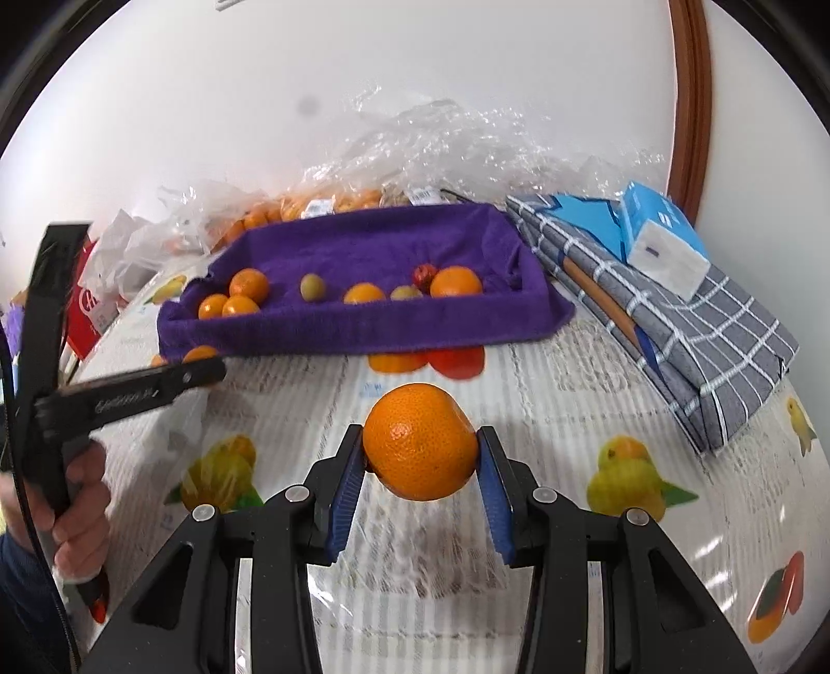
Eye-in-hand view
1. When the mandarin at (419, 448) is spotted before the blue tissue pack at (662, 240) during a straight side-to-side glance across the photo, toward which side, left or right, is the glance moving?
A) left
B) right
B
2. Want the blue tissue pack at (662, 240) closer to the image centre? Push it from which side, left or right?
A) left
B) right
B
